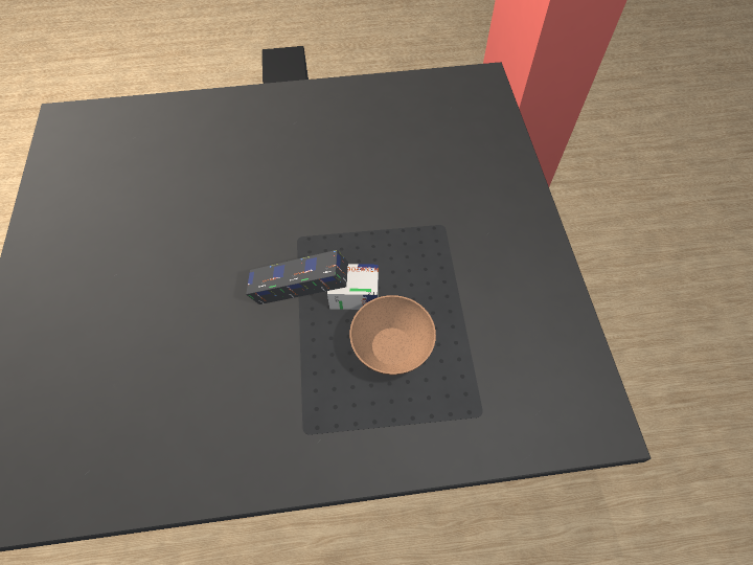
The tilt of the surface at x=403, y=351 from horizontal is 0 degrees.
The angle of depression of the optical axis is 60 degrees.
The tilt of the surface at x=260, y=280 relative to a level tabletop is 24 degrees.
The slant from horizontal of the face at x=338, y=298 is 88 degrees.
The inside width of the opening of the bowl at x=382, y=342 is 13.4 cm.
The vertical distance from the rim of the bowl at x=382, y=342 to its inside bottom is 5.3 cm.
